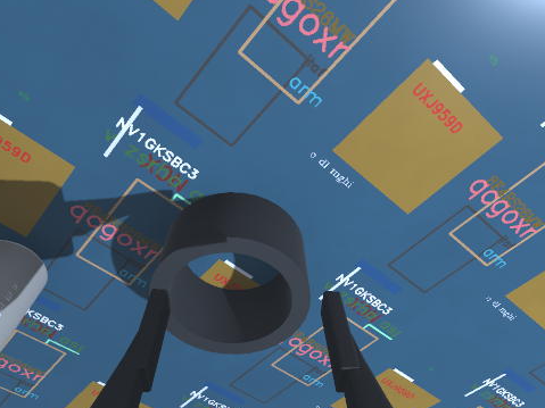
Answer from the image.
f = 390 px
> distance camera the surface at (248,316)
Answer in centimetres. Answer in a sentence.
Measured from the camera, the surface at (248,316) is 28.1 cm away.
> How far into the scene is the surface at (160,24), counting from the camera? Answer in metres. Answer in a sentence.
In camera coordinates, the surface at (160,24) has a depth of 0.201 m.
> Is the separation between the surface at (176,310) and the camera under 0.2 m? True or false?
False.
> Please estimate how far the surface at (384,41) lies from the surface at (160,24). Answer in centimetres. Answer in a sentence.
The distance from the surface at (384,41) to the surface at (160,24) is 11.9 cm.
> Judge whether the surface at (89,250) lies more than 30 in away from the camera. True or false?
False.
